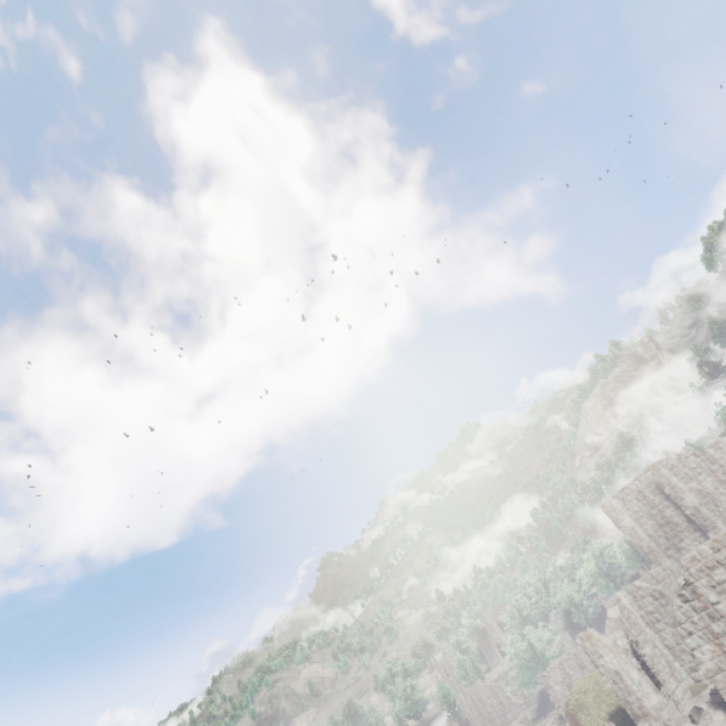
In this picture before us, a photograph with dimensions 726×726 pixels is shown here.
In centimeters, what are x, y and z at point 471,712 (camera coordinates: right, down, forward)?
(1849, 5978, 7542)

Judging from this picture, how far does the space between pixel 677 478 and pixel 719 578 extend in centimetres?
2105

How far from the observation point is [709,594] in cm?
1796

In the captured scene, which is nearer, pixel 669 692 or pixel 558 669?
pixel 669 692

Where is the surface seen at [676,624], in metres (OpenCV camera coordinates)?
(13.08, 11.00, 18.67)

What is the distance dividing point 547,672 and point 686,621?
1450 inches

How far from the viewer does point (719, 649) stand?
57.6 ft

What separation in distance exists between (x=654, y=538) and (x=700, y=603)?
21629mm

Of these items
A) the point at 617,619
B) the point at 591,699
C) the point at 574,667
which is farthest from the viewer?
the point at 574,667

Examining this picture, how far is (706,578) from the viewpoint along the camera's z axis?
1808 centimetres

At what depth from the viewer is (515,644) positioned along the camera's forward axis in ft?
200

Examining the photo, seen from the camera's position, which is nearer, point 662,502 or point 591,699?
point 591,699

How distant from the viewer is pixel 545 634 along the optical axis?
61.1 m

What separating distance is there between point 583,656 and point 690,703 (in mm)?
23608

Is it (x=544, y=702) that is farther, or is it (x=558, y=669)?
(x=544, y=702)

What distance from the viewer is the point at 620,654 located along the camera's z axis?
80.1 feet

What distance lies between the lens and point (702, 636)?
59.1 feet

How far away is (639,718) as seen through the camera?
2315 centimetres

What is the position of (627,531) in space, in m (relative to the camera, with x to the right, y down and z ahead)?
(22.22, 14.33, 37.90)

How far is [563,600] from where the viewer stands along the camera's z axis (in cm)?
7053

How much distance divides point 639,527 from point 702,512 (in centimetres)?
492

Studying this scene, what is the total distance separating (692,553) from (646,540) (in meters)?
21.6

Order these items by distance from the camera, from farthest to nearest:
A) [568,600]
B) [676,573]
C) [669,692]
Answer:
[568,600] > [676,573] > [669,692]
